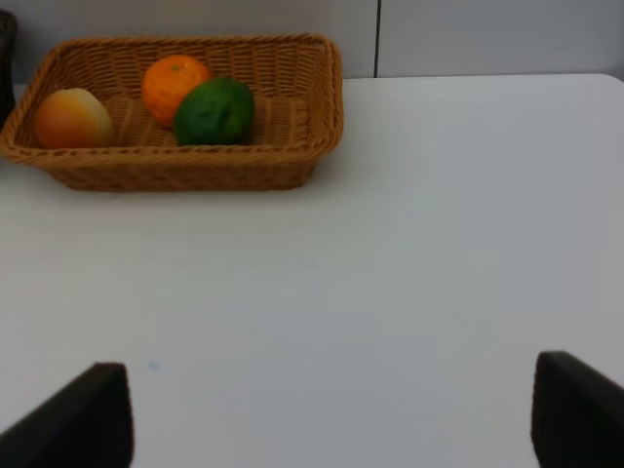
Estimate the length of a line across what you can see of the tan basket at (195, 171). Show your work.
True span ~ 29.9 cm
Edges: (9, 116), (344, 111)
Apparent span = sqrt((344 - 9)**2 + (116 - 111)**2) = 335 px
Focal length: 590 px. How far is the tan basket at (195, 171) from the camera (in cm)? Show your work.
Distance = focal length * true span / apparent span = 590 * 29.9 / 335 = 52.7 cm
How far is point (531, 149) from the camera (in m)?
0.582
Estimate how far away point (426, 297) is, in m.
0.463
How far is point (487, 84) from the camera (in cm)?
66.2
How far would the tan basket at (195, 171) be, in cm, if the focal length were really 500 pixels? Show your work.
Distance = focal length * true span / apparent span = 500 * 29.9 / 335 = 44.6 cm
